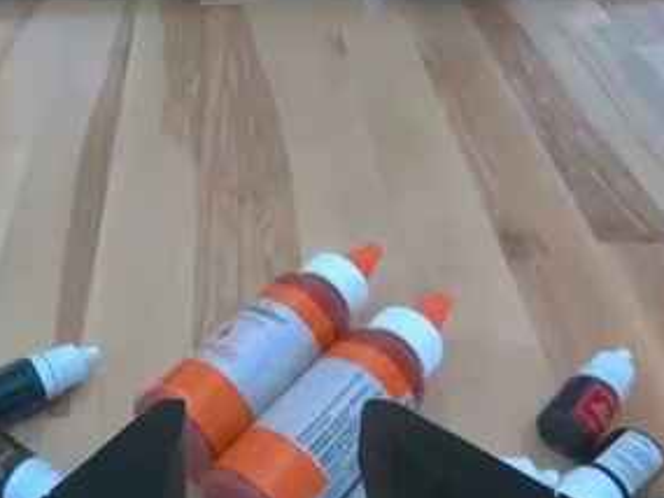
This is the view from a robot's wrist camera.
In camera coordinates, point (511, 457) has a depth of 0.251 meters.
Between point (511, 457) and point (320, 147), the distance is 0.202 meters.
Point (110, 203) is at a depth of 0.353 meters.
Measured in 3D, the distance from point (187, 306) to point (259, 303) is 0.054 meters.
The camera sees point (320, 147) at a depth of 0.401 meters.
